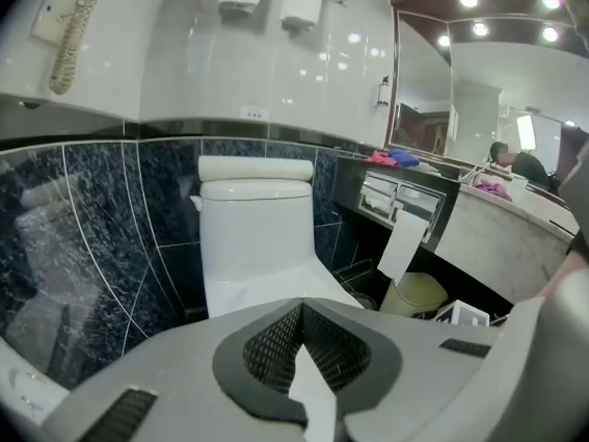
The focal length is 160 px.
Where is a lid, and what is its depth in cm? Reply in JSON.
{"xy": [235, 188], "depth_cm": 40.2}
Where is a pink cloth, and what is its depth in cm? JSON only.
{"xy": [380, 157], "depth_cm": 69.0}
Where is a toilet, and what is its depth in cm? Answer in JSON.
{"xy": [256, 222], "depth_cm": 44.2}
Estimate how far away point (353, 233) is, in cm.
102.9
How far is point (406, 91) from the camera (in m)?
0.682
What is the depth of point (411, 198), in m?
0.446
